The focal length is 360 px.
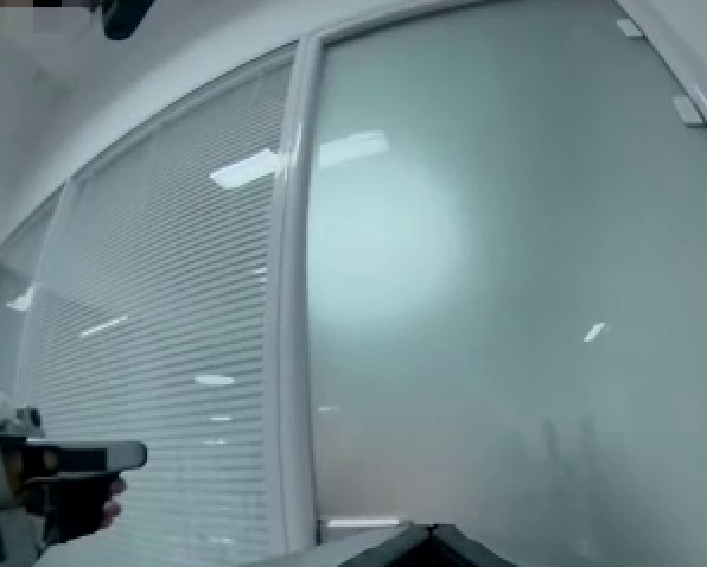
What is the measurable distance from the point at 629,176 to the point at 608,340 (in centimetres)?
32.4

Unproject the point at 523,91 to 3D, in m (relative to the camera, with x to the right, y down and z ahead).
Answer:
(0.357, -0.445, 0.717)

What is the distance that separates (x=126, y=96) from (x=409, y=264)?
1.66m

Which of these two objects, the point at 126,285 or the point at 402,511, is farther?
the point at 126,285

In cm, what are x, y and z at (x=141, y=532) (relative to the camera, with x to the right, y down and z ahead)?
(-48.4, 50.4, 61.8)

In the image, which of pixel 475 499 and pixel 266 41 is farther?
pixel 266 41

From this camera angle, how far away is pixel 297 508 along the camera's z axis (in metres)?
0.50

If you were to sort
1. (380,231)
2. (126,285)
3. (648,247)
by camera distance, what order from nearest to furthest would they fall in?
(648,247) → (380,231) → (126,285)

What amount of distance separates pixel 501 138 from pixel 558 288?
34.9cm

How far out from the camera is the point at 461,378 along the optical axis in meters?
0.52

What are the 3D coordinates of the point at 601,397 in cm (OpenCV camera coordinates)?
(35.7, 15.6, 42.0)

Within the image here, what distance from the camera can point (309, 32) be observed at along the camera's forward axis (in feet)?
3.56

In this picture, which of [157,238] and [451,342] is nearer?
[451,342]

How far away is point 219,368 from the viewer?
680mm

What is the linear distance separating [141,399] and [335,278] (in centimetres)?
52.2

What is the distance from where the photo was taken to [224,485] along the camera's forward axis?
0.58 metres

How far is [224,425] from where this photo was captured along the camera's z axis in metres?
0.63

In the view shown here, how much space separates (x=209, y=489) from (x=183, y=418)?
15.5cm

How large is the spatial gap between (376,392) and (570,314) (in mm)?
341

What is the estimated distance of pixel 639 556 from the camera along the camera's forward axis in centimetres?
30.1

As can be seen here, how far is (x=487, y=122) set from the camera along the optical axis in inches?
28.18

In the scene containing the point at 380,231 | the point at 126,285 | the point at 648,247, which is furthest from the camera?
the point at 126,285

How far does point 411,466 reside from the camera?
0.49 m
